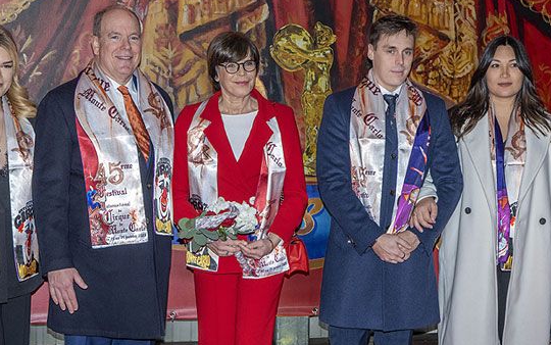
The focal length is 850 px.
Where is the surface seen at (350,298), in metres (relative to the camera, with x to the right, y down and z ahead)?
(0.31, 0.52, 3.52)

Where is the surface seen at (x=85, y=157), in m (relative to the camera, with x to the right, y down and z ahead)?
(-0.74, -0.06, 3.30)

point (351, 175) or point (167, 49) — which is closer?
point (351, 175)

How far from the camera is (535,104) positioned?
381 centimetres

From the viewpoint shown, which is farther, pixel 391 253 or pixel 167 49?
pixel 167 49

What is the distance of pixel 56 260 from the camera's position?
3218mm

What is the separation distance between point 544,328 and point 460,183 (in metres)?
0.76

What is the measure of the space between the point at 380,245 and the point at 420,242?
0.19 m

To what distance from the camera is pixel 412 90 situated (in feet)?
12.0

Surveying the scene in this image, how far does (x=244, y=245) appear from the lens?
336 cm

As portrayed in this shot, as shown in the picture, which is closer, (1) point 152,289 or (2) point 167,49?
(1) point 152,289

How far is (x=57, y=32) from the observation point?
14.6 ft

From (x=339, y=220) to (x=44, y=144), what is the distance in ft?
4.00

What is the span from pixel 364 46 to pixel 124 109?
72.0 inches

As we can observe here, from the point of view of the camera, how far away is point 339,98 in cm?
362

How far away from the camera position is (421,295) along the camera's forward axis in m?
3.54

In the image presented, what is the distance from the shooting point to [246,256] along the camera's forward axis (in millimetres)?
3391

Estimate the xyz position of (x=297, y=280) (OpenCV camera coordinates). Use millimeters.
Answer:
(124, 611, 4859)

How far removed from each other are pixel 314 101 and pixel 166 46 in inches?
34.1

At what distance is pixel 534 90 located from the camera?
12.5ft

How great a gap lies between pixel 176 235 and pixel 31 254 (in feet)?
4.24
